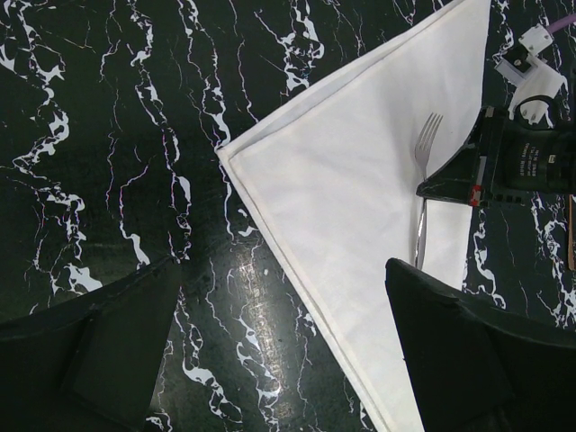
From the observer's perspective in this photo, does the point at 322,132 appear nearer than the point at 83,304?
No

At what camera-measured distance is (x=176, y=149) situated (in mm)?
358

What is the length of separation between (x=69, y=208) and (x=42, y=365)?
0.31m

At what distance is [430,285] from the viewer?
108 mm

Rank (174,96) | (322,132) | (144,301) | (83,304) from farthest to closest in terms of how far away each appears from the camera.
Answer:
(322,132) > (174,96) > (144,301) > (83,304)

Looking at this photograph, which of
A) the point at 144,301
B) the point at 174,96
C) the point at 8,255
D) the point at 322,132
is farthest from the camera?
the point at 322,132

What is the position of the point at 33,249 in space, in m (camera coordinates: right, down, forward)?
(-0.230, 0.027, 0.312)

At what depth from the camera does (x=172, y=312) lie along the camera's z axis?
13.8 cm

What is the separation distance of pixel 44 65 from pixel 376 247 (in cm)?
39.0

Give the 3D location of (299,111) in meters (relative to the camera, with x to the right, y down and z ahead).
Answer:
(0.011, -0.124, 0.401)

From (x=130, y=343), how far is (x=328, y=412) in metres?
0.35

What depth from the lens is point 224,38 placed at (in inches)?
14.99

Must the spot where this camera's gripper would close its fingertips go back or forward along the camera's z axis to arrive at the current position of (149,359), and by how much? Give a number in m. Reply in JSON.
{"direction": "back", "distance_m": 0.034}

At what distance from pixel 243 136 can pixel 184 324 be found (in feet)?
0.67

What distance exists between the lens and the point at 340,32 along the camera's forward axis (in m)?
0.43

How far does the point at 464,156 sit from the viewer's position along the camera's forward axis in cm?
36.9

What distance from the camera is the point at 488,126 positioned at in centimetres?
33.4

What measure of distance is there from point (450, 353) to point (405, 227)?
0.36 m

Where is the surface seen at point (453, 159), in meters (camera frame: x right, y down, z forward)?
(0.179, -0.065, 0.382)

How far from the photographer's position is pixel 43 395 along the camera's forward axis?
0.07 metres

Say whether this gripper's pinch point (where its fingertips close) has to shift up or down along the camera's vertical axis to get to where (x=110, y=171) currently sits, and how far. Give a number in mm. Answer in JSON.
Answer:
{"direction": "up", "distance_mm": 65}

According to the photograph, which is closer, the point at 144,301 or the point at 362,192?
the point at 144,301

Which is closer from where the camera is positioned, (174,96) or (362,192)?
(174,96)

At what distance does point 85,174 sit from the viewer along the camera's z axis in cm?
33.0

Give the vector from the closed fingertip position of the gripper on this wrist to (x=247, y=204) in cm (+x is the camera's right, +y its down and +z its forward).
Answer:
(-4.3, -3.5, 22.6)

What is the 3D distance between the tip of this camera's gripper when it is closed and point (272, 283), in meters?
0.24

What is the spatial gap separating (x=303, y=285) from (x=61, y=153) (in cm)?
27.4
